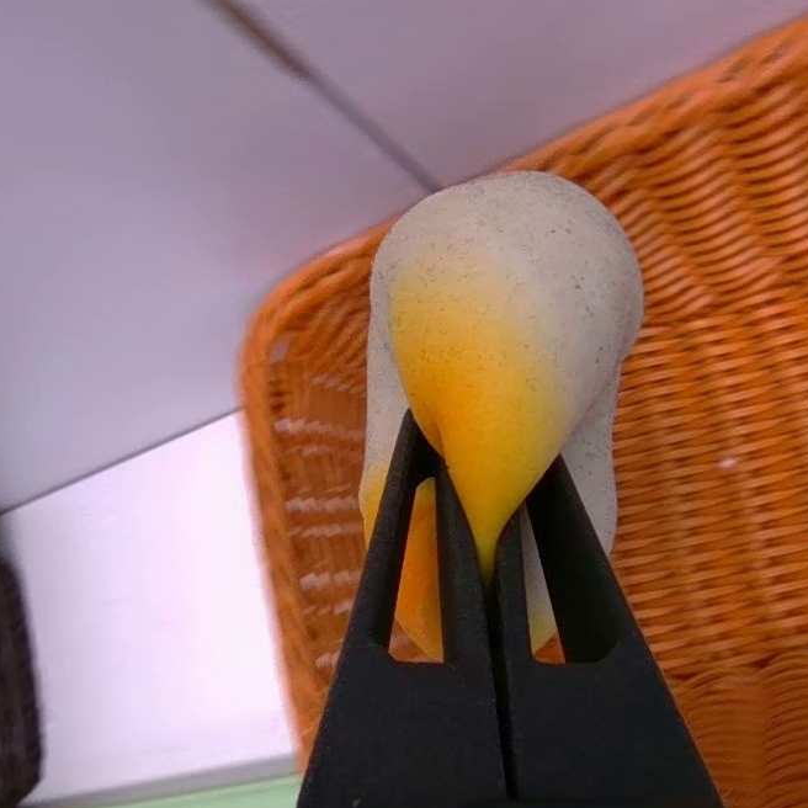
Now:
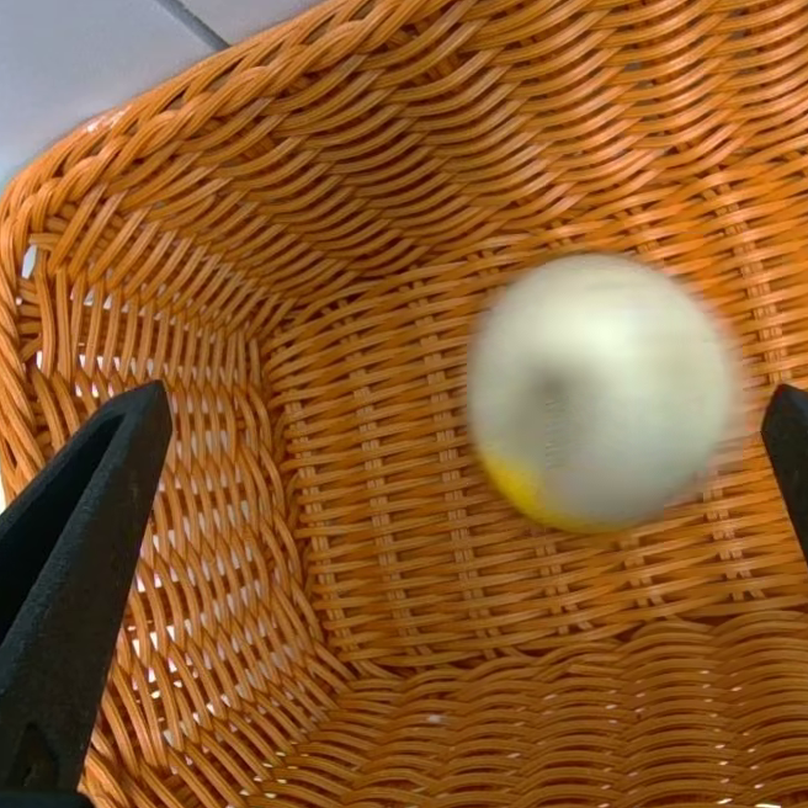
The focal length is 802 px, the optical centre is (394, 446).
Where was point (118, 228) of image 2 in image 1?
[346, 325]
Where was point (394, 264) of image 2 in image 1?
hidden
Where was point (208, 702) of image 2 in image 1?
hidden
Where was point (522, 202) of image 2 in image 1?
[665, 301]
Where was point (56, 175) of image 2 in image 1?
[305, 287]
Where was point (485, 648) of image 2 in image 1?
hidden
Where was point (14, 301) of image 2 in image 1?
[265, 380]
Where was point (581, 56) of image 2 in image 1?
[713, 191]
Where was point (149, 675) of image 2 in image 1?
hidden
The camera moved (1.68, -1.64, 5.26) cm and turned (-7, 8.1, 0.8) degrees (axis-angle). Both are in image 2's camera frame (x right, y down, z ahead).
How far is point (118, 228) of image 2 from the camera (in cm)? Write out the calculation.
Match in image 1: (346, 325)
Lens distortion: small
Without the rotation = (346, 325) rotated by (7, -8.1, -0.8) degrees = (225, 220)
Disparity in x = 225 - 118 = 107 px
Pixels from centre = 225 - 394 = -169 px
Depth = (focal length * move right - pixels from centre * move ahead) / disparity = (802 * 1.68 - (-169) * 5.26) / 107 = (1347.36 - (-888.94)) / 107 = 2236.3 / 107 = 20.9 cm
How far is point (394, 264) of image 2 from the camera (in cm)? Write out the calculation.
Match in image 1: hidden, so can't triangulate
Estimated depth ≈ 24.0 cm
